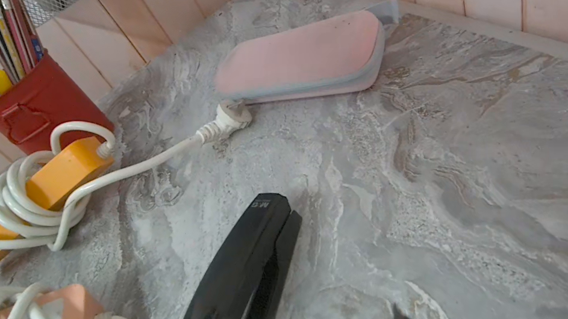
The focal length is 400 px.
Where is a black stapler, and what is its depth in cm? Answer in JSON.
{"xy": [242, 283], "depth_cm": 22.3}
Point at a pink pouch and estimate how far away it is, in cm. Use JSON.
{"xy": [314, 60], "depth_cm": 36.5}
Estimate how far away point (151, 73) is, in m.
0.59
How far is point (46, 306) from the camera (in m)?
0.27
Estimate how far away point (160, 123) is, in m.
0.48
